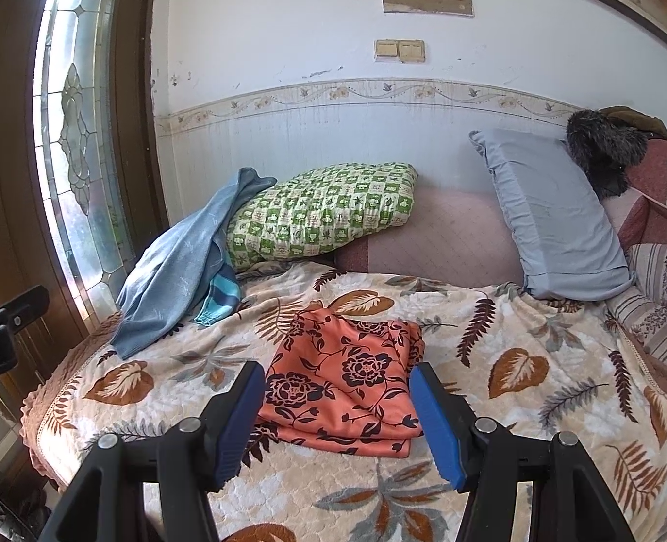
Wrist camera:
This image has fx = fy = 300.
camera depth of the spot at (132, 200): 1028mm
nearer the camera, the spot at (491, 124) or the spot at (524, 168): the spot at (524, 168)
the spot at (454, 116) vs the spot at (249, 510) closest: the spot at (249, 510)
